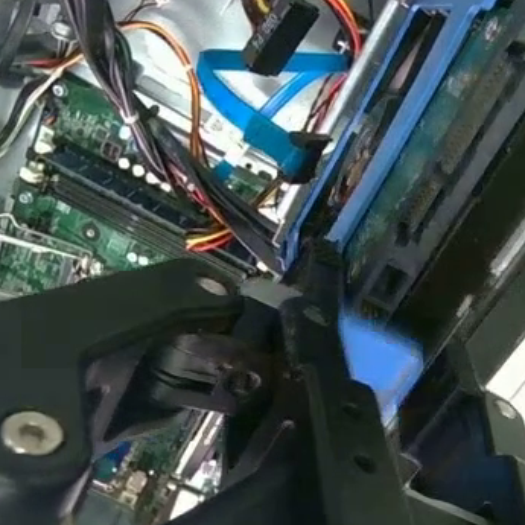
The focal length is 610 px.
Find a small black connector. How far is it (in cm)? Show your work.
Pixel: (292, 17)
Edges: (261, 24), (296, 47)
Size in pixels = √((296 - 261)² + (47 - 24)²) = 42 px
Actual size ≈ 1.2 cm
Depth = focal length · actual size / size in pixels = 610 · 1.2 / 42 = 17.4 cm
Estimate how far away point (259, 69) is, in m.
0.17
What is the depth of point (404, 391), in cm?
13.4
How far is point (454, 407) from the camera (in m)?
0.13
